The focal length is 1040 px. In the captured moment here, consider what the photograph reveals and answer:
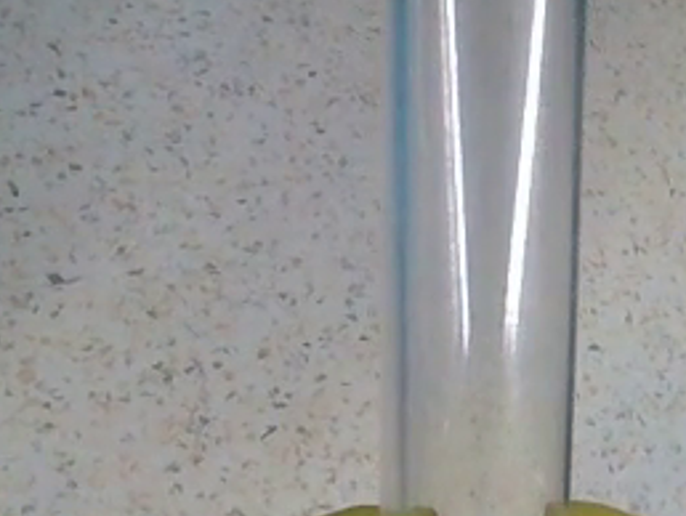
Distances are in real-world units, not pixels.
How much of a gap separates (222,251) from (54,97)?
6.5 cm

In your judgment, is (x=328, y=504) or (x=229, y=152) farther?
(x=229, y=152)

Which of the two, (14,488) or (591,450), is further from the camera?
(591,450)

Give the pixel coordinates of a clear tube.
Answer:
(482, 216)

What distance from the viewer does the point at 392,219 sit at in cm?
32.3

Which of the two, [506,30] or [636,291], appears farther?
[636,291]

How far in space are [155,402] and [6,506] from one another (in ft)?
0.14

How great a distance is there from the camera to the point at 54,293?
10.91 inches

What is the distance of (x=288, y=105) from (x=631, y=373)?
0.469ft

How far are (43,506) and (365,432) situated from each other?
0.282 feet

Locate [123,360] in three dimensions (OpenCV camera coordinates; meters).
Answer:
(-0.056, 0.026, 0.276)

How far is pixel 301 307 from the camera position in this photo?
0.995 feet

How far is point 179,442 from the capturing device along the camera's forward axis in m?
0.27

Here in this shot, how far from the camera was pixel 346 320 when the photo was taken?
0.31 m

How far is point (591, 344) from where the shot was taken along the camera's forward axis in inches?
13.26

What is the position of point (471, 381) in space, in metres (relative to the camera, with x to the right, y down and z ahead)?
(0.009, 0.008, 0.069)

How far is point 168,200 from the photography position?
0.30m

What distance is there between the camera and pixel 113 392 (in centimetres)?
27.1
